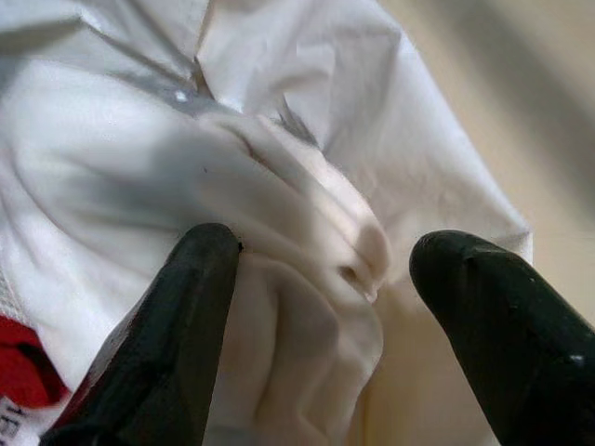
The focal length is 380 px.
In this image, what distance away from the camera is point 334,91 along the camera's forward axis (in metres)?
0.172

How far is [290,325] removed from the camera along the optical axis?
103mm

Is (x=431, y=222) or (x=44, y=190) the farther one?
(x=431, y=222)

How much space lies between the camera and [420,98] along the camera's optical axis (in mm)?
134

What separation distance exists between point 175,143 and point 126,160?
1.4 centimetres

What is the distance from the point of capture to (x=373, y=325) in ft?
0.409

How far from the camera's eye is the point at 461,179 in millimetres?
124

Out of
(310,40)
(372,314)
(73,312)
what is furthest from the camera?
(310,40)

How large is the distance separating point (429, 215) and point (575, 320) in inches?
3.06

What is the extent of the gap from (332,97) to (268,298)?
110 millimetres

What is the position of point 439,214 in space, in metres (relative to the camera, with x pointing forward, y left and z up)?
(0.134, -0.050, 0.003)

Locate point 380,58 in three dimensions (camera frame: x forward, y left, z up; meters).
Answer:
(0.149, -0.033, 0.065)

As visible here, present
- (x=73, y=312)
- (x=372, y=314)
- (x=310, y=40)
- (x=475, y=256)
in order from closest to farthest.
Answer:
(x=475, y=256), (x=73, y=312), (x=372, y=314), (x=310, y=40)

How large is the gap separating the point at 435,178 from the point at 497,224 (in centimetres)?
2.5

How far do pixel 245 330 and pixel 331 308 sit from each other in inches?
1.08

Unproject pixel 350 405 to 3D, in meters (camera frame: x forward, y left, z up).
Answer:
(0.109, -0.015, -0.053)

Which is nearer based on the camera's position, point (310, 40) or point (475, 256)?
point (475, 256)

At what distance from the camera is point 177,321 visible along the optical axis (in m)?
0.061

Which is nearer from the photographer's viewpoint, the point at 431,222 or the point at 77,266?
the point at 77,266

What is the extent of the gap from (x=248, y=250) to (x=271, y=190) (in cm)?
2.2

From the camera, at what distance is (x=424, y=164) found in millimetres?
132

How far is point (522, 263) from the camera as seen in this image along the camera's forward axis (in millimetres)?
75

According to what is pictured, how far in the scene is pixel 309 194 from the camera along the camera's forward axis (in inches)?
5.28
